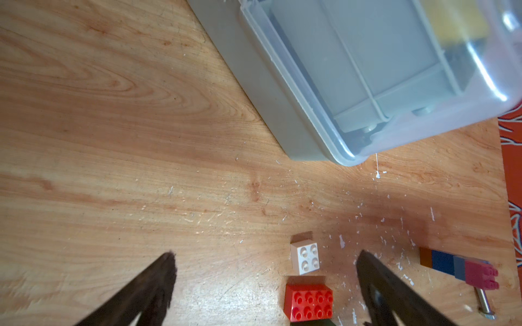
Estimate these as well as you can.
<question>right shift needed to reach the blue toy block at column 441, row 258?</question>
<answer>Yes.</answer>
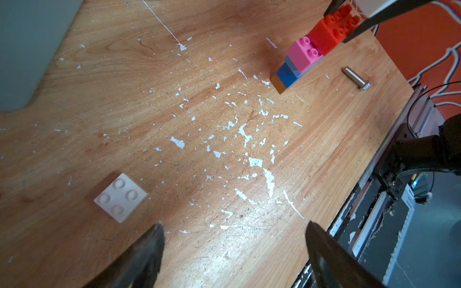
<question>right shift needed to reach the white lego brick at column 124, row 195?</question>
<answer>No.</answer>
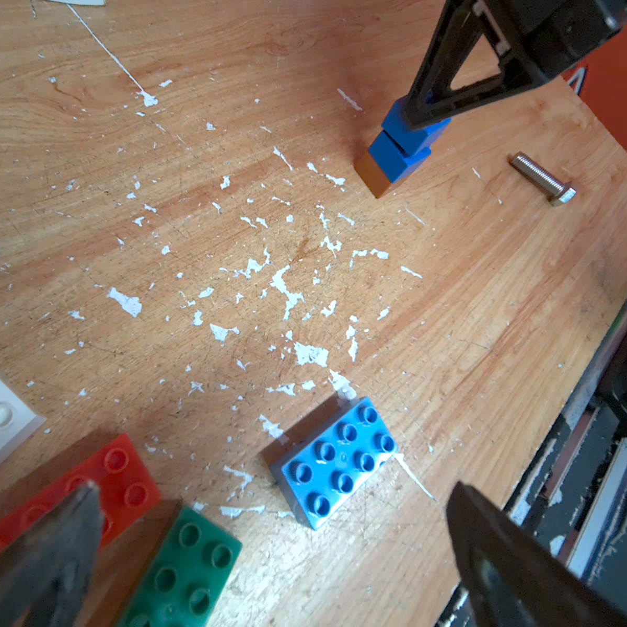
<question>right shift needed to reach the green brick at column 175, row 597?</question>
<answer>No.</answer>
